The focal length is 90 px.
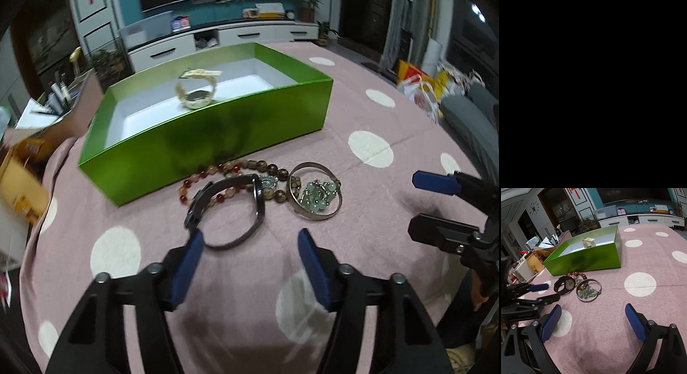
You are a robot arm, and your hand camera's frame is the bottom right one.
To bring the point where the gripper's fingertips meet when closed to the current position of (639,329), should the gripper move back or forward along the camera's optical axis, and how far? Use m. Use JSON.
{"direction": "back", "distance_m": 0.059}

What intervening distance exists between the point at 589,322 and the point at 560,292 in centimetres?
12.2

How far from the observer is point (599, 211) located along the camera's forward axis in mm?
1389

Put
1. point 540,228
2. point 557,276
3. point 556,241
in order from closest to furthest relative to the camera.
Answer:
1. point 557,276
2. point 556,241
3. point 540,228

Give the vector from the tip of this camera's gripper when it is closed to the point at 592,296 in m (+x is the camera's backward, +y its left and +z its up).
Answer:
(-0.069, 0.004, 0.001)

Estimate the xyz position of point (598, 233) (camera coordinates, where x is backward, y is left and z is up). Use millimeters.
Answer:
(-358, -19, 216)

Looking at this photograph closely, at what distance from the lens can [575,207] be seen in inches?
62.54

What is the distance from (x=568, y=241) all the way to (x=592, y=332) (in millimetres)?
437

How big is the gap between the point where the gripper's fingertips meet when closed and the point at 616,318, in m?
0.051

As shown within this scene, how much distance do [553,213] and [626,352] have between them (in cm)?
324.4

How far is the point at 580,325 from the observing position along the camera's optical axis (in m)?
0.158

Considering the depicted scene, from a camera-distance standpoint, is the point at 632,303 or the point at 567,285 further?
the point at 567,285

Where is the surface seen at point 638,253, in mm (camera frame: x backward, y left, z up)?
(-244, -141, 87)

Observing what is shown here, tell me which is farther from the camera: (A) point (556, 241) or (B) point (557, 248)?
(A) point (556, 241)

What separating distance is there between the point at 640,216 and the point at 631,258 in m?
1.732

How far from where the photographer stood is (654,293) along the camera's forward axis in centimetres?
14.3

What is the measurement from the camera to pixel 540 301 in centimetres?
13.6

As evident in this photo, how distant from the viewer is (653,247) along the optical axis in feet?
0.778

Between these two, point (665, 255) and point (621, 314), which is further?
point (665, 255)

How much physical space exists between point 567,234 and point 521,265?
386 millimetres

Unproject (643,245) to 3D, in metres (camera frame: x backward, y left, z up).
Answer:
(-0.267, -0.182, 0.131)

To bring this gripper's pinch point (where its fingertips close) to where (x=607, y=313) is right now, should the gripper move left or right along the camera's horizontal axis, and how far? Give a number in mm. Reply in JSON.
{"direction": "right", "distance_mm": 25}

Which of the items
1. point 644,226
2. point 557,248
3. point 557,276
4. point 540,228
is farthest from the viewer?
point 540,228

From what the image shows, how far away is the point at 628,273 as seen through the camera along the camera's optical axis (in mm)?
205

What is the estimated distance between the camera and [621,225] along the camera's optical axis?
150.2 centimetres

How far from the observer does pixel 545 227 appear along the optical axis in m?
2.200
